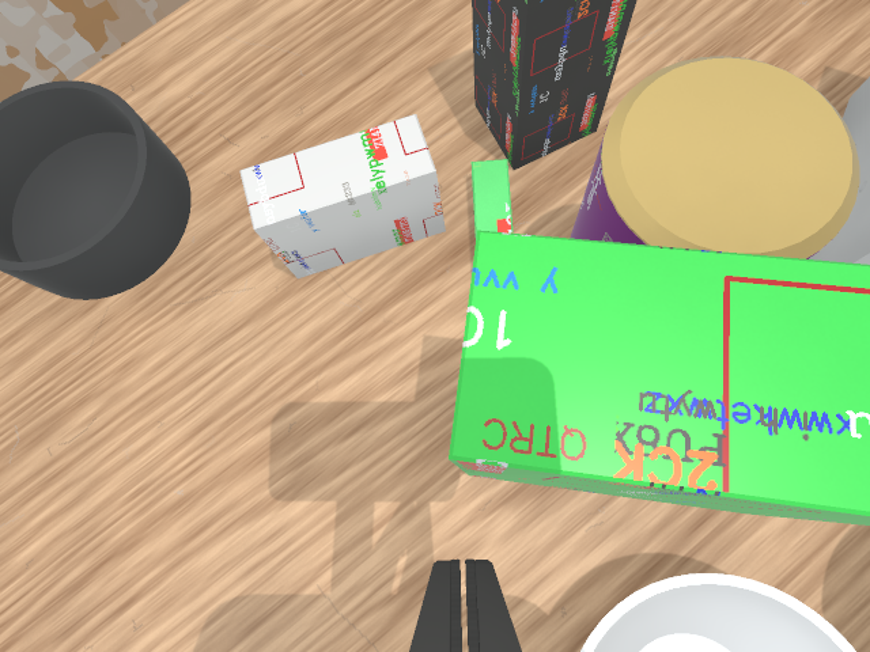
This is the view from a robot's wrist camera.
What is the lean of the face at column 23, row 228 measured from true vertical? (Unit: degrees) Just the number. 90
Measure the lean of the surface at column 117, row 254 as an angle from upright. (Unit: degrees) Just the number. 0
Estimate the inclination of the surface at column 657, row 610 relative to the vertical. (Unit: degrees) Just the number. 34
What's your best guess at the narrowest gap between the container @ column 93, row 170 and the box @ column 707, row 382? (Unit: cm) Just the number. 16.6
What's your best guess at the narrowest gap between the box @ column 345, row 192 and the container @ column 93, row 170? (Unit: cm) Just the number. 5.2
